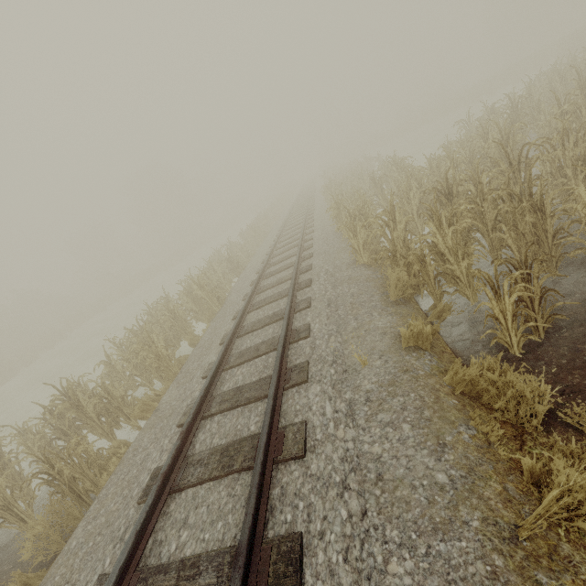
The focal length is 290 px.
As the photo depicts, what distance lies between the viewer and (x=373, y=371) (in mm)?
4172

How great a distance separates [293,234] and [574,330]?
12.0 metres

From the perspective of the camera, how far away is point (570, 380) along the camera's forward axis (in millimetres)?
3324

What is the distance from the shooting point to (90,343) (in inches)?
948

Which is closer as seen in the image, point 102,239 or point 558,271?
point 558,271

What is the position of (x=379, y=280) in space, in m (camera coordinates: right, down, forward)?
(2.02, -0.29, 6.86)

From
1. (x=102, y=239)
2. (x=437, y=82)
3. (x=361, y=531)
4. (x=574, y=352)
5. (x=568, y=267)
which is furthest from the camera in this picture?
(x=437, y=82)

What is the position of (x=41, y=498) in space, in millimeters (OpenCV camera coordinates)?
(-5713, 4673, 6660)

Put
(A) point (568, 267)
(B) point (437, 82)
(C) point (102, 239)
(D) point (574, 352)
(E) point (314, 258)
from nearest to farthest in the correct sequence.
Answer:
1. (D) point (574, 352)
2. (A) point (568, 267)
3. (E) point (314, 258)
4. (C) point (102, 239)
5. (B) point (437, 82)

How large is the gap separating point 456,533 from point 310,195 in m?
26.9

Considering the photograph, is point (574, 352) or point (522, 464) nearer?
point (522, 464)

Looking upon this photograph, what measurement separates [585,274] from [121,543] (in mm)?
7477

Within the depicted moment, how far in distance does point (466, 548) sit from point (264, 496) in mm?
1823

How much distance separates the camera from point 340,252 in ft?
31.1

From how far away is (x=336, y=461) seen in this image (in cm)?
314

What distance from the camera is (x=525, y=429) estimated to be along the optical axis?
122 inches

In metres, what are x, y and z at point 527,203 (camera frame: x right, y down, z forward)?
(3.49, -1.33, 4.35)

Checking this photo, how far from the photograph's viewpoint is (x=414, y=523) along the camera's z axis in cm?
244

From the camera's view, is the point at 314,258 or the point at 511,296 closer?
the point at 511,296

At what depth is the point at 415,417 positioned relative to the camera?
3281 mm

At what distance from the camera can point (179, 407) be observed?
571 centimetres
